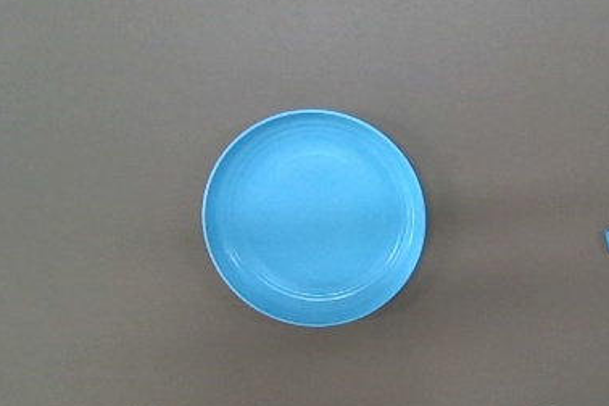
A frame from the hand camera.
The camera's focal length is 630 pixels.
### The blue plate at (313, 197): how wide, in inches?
Roughly 7.7 inches

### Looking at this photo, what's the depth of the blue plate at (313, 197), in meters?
Roughly 0.571 meters

